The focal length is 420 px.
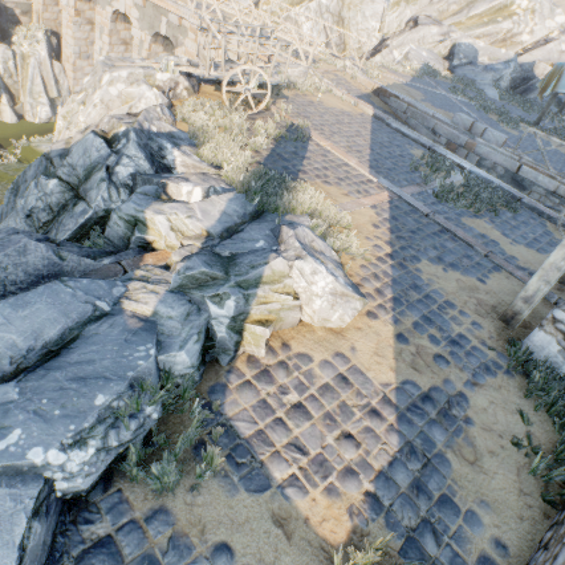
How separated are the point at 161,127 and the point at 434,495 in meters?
7.28

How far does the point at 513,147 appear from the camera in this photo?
51.6 ft

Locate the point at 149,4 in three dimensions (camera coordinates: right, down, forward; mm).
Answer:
(-6023, -12591, 18241)

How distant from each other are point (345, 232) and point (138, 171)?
354 cm

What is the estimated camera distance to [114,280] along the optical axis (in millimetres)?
4823

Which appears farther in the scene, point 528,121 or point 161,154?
point 528,121

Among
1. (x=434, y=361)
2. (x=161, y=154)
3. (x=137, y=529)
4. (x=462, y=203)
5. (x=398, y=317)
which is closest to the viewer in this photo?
(x=137, y=529)

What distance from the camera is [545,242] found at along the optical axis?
9.64 metres

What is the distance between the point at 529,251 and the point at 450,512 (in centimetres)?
678

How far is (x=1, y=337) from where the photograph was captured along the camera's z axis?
3.85 metres

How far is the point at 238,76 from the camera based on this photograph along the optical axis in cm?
975

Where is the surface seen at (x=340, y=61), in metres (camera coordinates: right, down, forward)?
(2.43, -9.33, 16.99)

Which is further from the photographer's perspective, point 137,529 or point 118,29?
point 118,29

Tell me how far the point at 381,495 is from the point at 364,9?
34202 millimetres

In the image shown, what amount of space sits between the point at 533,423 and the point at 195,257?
14.9ft

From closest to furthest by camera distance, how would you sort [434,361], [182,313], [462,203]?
1. [182,313]
2. [434,361]
3. [462,203]

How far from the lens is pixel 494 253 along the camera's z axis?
27.2 ft

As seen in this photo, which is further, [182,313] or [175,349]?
[182,313]

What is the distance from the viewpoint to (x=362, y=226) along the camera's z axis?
774cm

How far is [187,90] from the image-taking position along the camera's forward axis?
9.91m

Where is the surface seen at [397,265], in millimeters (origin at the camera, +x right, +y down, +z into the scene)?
(1925, -306, 7060)

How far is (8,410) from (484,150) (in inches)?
621

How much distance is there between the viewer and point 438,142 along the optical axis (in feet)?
51.5
